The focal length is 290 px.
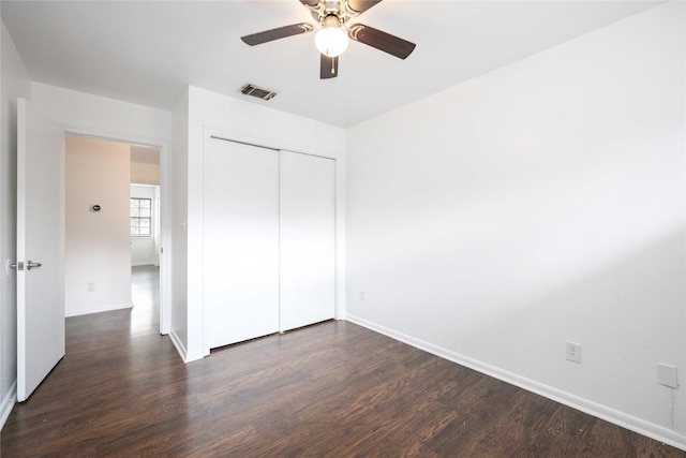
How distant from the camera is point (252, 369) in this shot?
2465 mm

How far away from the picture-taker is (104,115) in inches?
112

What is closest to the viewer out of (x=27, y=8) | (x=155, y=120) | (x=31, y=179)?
(x=27, y=8)

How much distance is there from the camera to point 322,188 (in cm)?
364

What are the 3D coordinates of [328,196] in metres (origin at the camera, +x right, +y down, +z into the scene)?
(-0.18, -0.41, 3.70)

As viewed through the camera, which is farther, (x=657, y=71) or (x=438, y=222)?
(x=438, y=222)

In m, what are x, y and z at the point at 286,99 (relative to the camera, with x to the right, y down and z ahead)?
(-0.56, -1.29, 2.91)

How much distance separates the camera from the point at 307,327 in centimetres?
348

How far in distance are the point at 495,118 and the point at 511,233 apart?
0.94m

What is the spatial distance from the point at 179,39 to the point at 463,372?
329cm

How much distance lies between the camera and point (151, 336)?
3.16 m

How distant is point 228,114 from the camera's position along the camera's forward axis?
2828 millimetres

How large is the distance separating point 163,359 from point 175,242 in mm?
1106

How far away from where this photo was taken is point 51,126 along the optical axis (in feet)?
7.86

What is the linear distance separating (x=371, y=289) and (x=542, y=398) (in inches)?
71.4

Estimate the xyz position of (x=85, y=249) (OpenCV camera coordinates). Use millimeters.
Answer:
(-3547, 280, 4027)

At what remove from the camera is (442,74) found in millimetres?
2443

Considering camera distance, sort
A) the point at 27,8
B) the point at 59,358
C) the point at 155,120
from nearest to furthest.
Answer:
the point at 27,8, the point at 59,358, the point at 155,120

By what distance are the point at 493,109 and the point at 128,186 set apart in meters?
4.84

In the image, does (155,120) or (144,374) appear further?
(155,120)

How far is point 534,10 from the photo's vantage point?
172cm

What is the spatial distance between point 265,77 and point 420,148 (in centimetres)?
158

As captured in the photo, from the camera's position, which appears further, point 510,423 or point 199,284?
point 199,284
